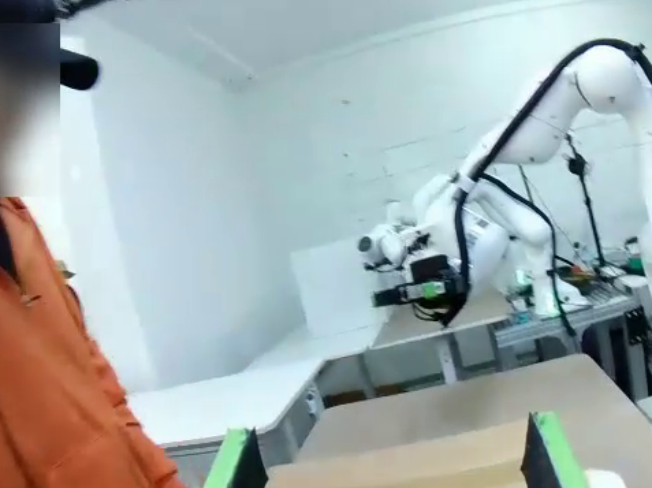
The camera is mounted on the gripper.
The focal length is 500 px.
Prompt: Need depth of pixel x=241, y=115 from the camera. (Unit: metres) Leave out the unit.
Response: 3.28

Prompt: I'm wondering how far pixel x=424, y=75 is from pixel x=66, y=157. (Unit: metres) Leave out the unit.
Response: 2.20

Prompt: What's the spatial distance between pixel x=222, y=149 and pixel x=145, y=171? (Unit: metres) Leave out the unit.
Response: 0.85

Prompt: What is the distance between the camera and pixel x=316, y=294? (Unit: metres) Leave out the unit.
Response: 2.33

Prompt: how far apart pixel x=316, y=294 and pixel x=301, y=320
(Unit: metres) Leave out the unit.
Response: 1.24

Prompt: Pixel x=424, y=75 or pixel x=301, y=320: which one is farther away from the camera?
Response: pixel x=301, y=320

